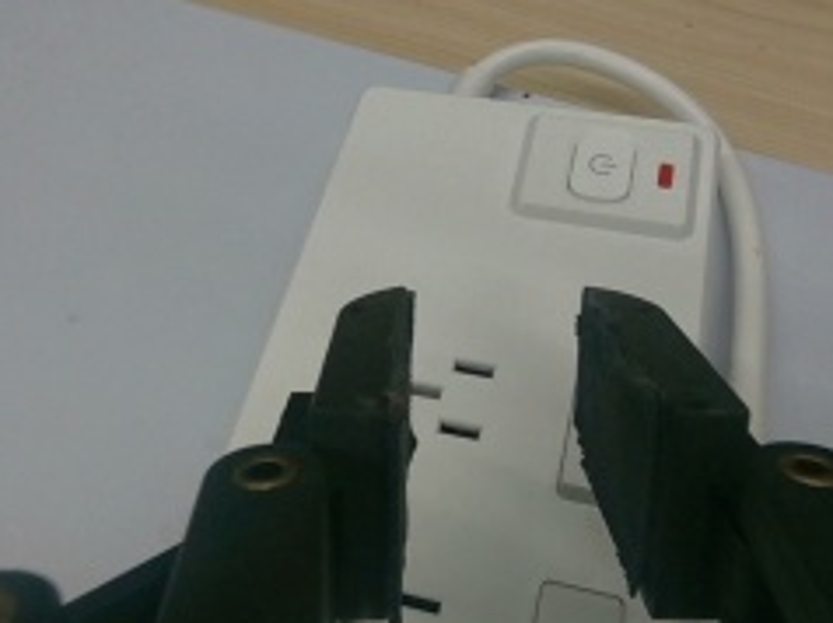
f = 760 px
The white switch at (607, 148) — depth, in cm? Digits only.
16.8
The power strip at (498, 204) — depth, in cm? Digits only.
16.6
will need to grip the white switch at (607, 148), how wide is it
Measure in cm. Digits only.
1.3
Estimate how far the white switch at (607, 148) lies from the power strip at (498, 204) in the physical scene. Measure in cm. Digits only.
2.7
